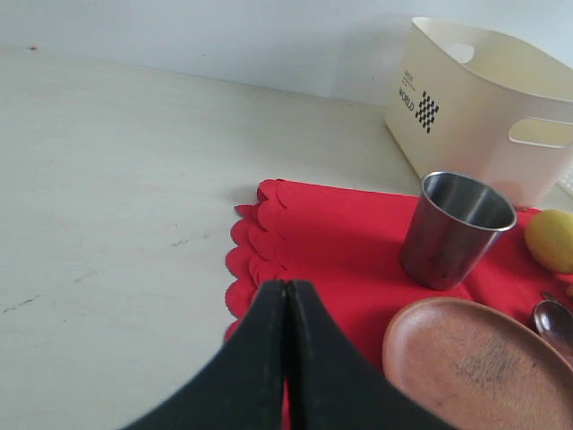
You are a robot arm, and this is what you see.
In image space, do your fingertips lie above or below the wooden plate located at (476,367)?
The fingertips appear above the wooden plate located at (476,367) in the picture.
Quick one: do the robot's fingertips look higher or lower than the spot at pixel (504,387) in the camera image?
In the camera image, the robot's fingertips appear higher than the spot at pixel (504,387).
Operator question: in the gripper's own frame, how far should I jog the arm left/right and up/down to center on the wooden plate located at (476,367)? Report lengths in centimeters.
Move 13.0 cm right and 14.7 cm down.
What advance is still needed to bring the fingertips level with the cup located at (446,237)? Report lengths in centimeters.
Estimated 20.3 cm.
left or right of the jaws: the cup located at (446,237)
The cup located at (446,237)? right.
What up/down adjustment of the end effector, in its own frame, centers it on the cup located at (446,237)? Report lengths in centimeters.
You'd move 7.7 cm down.
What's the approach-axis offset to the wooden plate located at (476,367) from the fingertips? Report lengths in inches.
5.7 in more.
